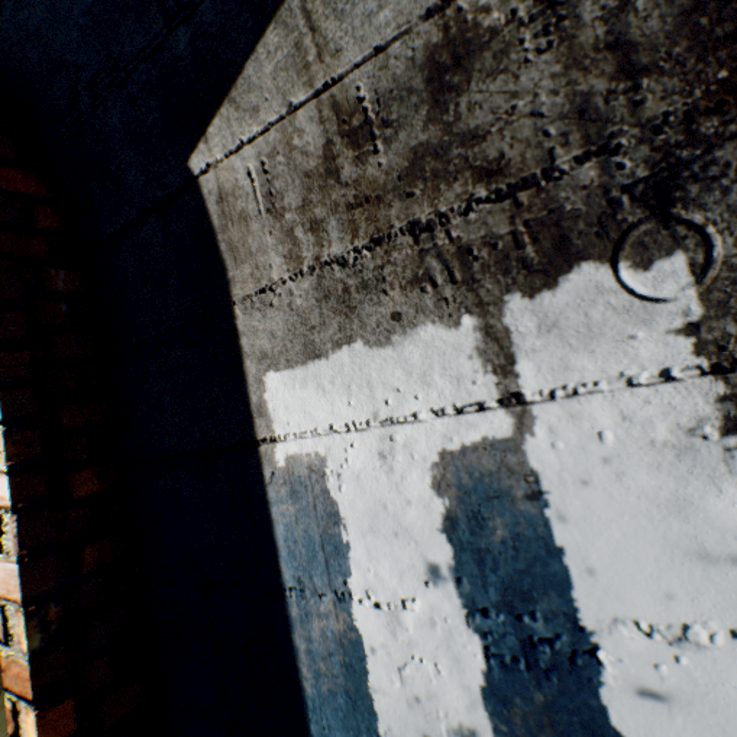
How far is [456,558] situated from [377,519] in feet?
0.54

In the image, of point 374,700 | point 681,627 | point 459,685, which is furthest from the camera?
point 374,700

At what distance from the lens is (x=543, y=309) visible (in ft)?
2.35

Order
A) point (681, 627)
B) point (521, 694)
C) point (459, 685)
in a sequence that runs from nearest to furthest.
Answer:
point (681, 627), point (521, 694), point (459, 685)

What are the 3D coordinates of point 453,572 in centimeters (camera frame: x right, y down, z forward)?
(15, 35, 84)

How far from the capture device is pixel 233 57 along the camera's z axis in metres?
0.97

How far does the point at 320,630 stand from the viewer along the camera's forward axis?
1.02 metres

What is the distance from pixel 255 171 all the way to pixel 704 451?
0.97 metres

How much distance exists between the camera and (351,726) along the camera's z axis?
3.27 feet

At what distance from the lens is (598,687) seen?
0.73 m

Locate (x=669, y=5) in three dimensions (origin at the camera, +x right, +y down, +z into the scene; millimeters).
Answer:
(398, -482, 590)

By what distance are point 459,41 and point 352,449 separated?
0.76 meters

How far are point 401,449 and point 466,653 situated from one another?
36cm

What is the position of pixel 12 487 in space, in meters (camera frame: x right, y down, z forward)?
(-0.88, 0.29, 1.14)

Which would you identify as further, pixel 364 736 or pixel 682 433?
pixel 364 736

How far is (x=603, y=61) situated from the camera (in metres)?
0.64

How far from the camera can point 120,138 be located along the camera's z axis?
47.8 inches

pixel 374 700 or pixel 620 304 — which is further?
pixel 374 700

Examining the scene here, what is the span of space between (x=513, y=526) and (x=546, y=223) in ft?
1.58

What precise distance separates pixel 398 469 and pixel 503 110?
642mm

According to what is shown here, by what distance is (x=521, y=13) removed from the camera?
2.24 ft

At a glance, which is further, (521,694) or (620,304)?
(521,694)

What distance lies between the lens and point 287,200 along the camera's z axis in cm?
97
